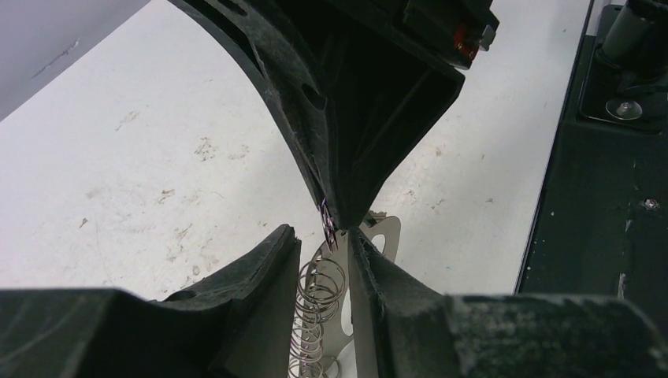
Operator: What is the depth value of point (107,208)? (Unit: centimeters) Digits only.
Robot: 37.7
Operator: Can you tell me whether point (560,160) or point (178,354) is closer to the camera?
Robot: point (178,354)
Operator: i need the depth for point (68,234)
(Unit: centimeters) Digits only.
Robot: 36.6
Operator: Distance of point (116,115) from the lens? (Unit: centimeters) Digits only.
Robot: 46.2
